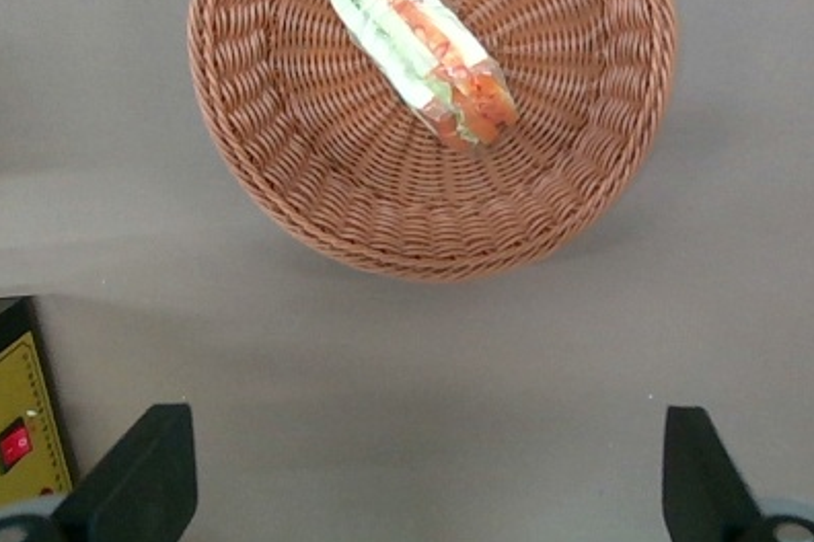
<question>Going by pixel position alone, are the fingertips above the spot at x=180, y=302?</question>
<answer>No.</answer>
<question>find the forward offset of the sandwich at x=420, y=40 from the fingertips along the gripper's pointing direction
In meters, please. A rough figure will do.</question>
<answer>Approx. 0.28 m.</answer>
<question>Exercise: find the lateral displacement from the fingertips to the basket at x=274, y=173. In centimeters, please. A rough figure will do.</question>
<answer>From here, 13 cm to the left.</answer>
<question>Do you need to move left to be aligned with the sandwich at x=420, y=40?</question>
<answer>yes</answer>
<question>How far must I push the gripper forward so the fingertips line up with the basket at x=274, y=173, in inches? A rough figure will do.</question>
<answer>I'd say 14 in.</answer>
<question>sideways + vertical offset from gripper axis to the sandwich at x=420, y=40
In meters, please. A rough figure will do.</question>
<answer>Move 0.03 m to the left and 0.07 m up.</answer>
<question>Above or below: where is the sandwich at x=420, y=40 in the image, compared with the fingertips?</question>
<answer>In the image, the sandwich at x=420, y=40 is above the fingertips.</answer>
